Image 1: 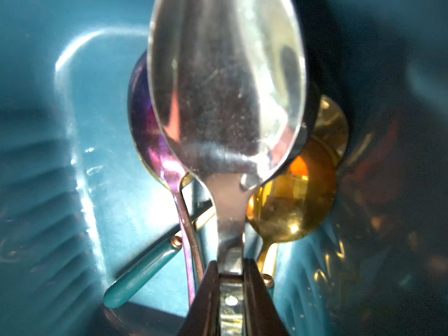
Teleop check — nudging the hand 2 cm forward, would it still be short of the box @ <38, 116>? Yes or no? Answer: Yes
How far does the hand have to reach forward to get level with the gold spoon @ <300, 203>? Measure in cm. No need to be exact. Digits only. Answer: 1
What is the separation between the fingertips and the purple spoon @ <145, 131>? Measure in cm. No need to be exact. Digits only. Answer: 8
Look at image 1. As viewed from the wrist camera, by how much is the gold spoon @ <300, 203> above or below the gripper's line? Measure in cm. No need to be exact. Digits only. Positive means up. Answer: 3
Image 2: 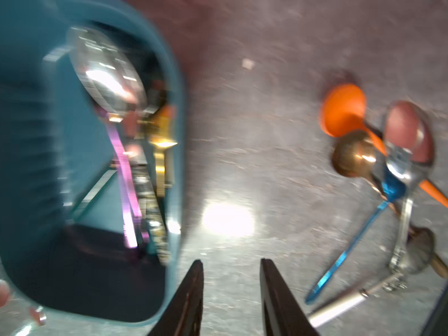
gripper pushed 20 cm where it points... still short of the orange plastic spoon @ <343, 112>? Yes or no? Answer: No
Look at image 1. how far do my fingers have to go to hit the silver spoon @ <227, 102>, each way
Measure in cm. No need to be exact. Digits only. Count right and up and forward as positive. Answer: [0, 8, 1]
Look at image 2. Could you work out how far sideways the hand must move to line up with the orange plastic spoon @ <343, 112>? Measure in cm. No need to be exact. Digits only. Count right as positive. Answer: 10
